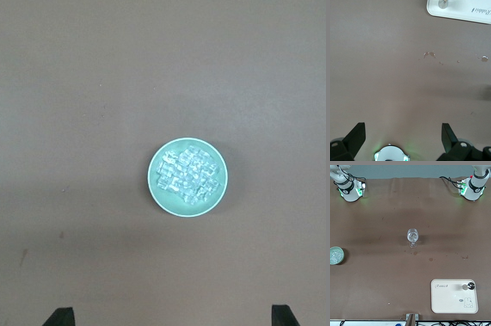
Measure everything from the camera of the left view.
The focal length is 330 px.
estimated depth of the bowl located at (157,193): 58 centimeters
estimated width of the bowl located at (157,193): 14 centimeters
